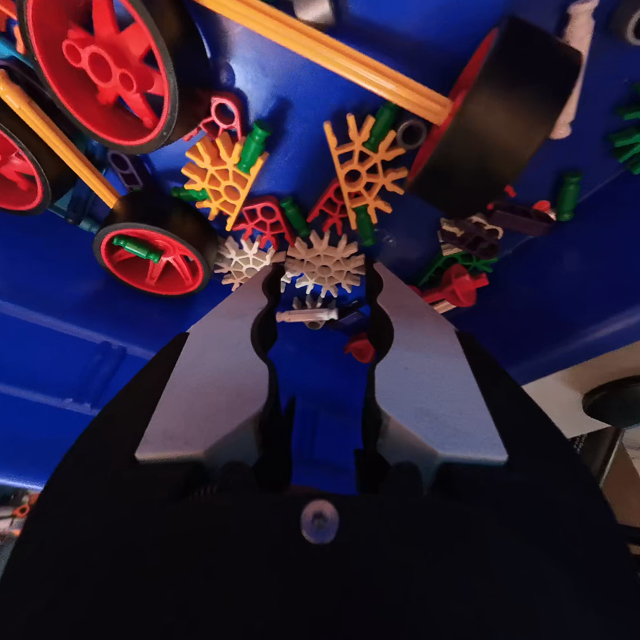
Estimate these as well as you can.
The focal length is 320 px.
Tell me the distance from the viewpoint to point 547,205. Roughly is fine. 12 centimeters
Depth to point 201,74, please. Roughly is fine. 9 centimeters
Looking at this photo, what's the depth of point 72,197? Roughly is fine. 13 centimeters
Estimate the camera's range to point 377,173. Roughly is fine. 11 centimeters
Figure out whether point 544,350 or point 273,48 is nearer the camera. point 273,48
